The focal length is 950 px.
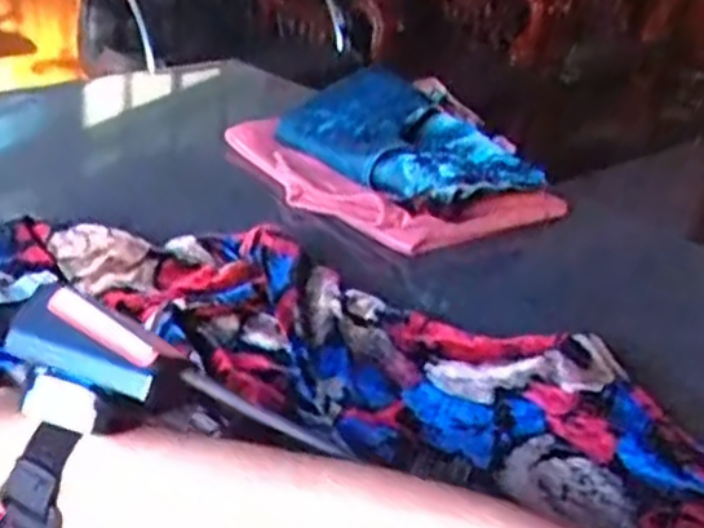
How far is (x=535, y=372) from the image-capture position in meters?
0.533

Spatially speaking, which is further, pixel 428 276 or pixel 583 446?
pixel 428 276

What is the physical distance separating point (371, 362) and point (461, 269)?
19.9 cm

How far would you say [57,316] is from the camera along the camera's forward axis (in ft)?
1.133

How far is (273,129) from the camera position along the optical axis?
0.785 meters

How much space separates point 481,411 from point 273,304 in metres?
0.137

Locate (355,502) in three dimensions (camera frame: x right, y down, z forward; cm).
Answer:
(0.1, 7.3, 28.9)

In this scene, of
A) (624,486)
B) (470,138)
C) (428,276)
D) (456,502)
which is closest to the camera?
(456,502)

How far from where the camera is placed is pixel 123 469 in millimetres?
328

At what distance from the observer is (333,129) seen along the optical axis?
0.764 m

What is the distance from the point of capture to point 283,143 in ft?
2.548

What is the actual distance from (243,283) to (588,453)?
22.0cm

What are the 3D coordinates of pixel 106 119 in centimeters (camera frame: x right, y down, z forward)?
(-55.9, -33.0, 214.7)

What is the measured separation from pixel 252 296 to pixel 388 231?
148mm

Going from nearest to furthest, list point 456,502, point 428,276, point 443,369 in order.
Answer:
point 456,502 < point 443,369 < point 428,276

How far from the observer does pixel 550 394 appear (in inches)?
20.48

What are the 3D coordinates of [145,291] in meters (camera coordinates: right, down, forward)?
(-0.126, 0.016, 0.572)

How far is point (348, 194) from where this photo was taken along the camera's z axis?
0.720 metres

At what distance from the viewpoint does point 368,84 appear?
81.4cm

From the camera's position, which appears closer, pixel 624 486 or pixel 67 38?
pixel 624 486

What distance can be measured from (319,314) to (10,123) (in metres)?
1.758

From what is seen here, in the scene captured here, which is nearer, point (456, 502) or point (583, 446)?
point (456, 502)

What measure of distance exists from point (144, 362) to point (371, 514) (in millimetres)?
98
